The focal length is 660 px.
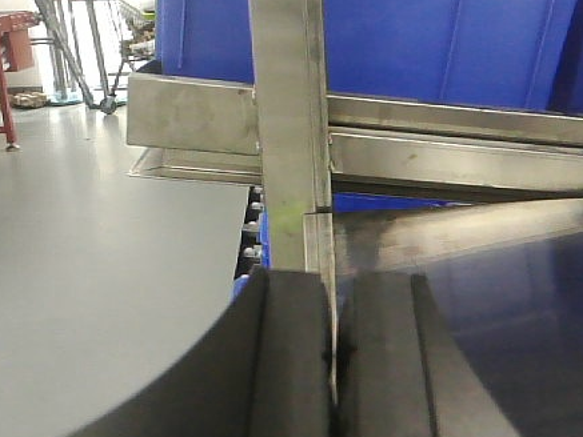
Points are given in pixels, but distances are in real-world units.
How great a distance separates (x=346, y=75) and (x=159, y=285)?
4.350ft

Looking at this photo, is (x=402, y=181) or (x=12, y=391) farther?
(x=12, y=391)

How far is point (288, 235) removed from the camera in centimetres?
60.6

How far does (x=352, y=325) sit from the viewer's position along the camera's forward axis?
9.8cm

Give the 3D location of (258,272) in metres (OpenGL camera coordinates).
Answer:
(-0.006, -0.009, -0.118)

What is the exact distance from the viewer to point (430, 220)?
0.579 meters

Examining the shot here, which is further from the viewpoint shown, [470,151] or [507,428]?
[470,151]

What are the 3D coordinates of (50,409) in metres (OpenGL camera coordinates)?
(-0.484, -0.383, -1.391)

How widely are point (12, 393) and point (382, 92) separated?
1.123m

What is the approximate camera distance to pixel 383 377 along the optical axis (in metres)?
0.087

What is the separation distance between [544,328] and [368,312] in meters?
0.330

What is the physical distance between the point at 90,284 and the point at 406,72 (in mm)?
1462

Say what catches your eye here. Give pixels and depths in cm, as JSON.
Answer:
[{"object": "steel post", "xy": [286, 81], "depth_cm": 56.7}]

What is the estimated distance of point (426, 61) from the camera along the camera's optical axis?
696mm

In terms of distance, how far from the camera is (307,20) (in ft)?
1.772

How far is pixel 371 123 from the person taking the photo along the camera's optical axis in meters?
0.621

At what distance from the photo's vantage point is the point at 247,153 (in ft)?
2.044

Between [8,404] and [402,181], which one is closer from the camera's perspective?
[402,181]
